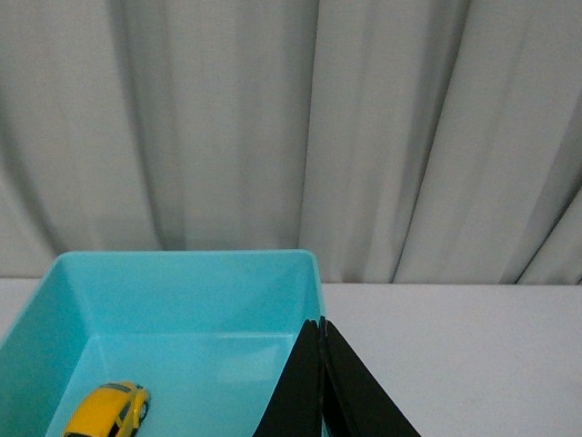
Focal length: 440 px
camera proximity the point at <68, 202> vs the point at <237, 33> = the point at <237, 33>
camera proximity the point at <304, 350> vs the point at <133, 225> = the point at <304, 350>
lens-to-point at <224, 202> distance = 47 centimetres
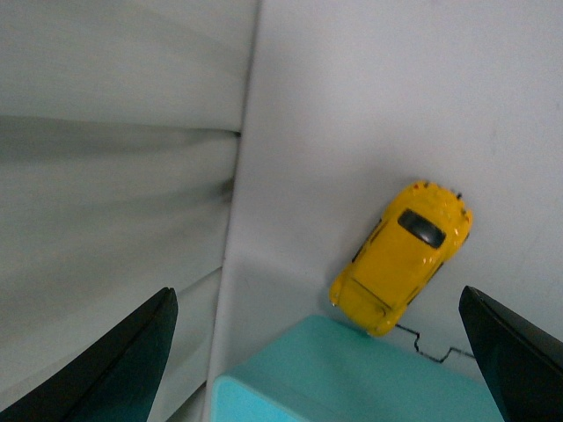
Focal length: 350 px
camera proximity the toy near <403, 256> vs the point at <208, 173> = the toy near <403, 256>
camera proximity the point at <237, 63> vs the point at <118, 301> = the point at <118, 301>
lens-to-point at <435, 258> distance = 19 centimetres
